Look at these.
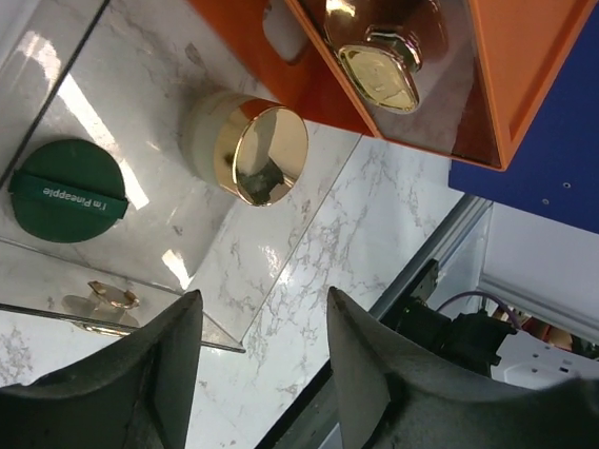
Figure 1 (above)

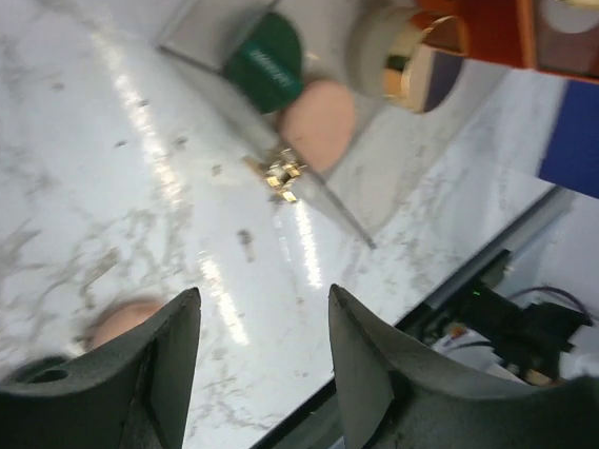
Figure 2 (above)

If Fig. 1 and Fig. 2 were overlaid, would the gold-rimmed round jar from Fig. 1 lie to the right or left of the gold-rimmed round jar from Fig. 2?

left

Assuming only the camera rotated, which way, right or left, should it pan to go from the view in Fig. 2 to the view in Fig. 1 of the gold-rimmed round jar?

right

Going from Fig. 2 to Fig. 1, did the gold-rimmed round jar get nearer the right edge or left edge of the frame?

left edge

